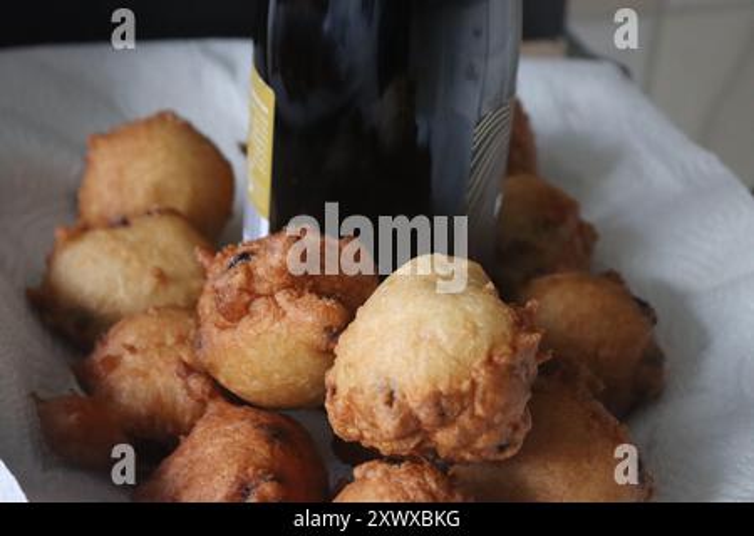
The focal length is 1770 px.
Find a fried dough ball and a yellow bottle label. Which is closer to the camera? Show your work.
Fried dough ball: pixel (434, 367), depth ≈ 48.3 cm
Yellow bottle label: pixel (260, 144), depth ≈ 60.4 cm
Depths: 48.3 < 60.4
Answer: fried dough ball
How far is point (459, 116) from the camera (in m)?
0.591
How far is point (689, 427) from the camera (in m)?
0.575
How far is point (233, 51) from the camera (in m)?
0.774
